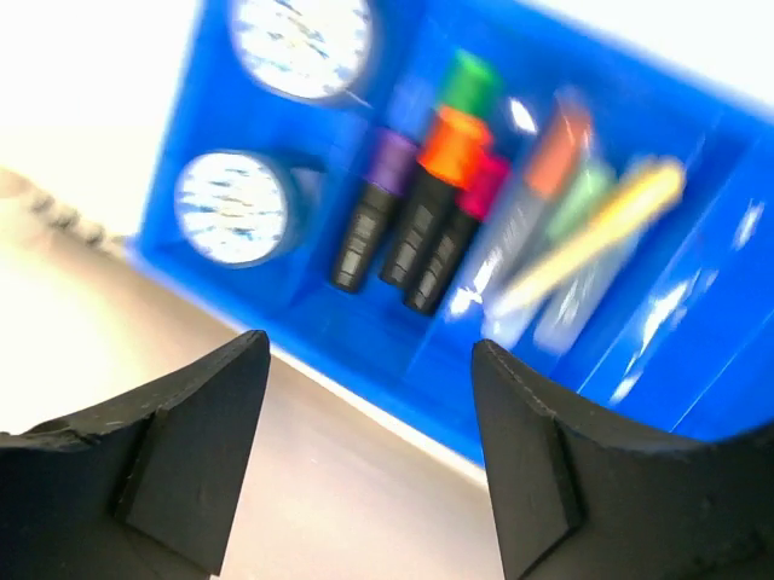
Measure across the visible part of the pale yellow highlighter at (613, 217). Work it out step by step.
Physical span ≈ 12.2 cm
Edges: (485, 308), (684, 168)
Span in pixels = √((684 - 485)² + (308 - 168)²) = 243 px
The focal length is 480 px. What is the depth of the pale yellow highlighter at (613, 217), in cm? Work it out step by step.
Depth = focal length · physical span / span in pixels = 480 · 12.2 / 243 = 24.1 cm
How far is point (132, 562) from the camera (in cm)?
7.3
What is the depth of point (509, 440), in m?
0.101
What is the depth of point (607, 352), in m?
0.253
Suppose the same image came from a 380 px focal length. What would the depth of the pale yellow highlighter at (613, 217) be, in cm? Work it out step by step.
Depth = focal length · physical span / span in pixels = 380 · 12.2 / 243 = 19.1 cm
